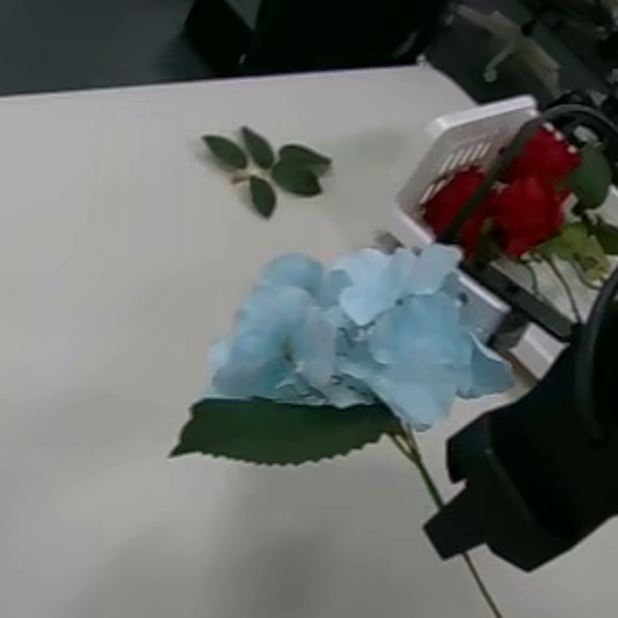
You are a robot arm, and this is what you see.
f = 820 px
What's the z-distance of the red flower located at <523, 216> from the camera?
A) 1598 millimetres
B) 796 millimetres
Answer:
B) 796 millimetres
need width of the red flower located at <523, 216>
A) 39 millimetres
B) 71 millimetres
Answer:
B) 71 millimetres
